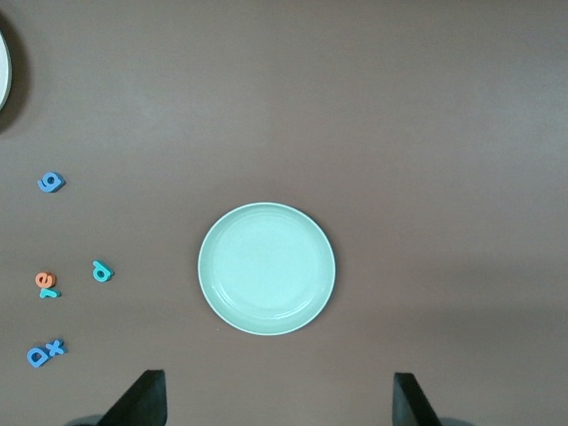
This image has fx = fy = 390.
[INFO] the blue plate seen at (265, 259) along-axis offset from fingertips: 16 inches
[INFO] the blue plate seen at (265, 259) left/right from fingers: Left: 2 inches
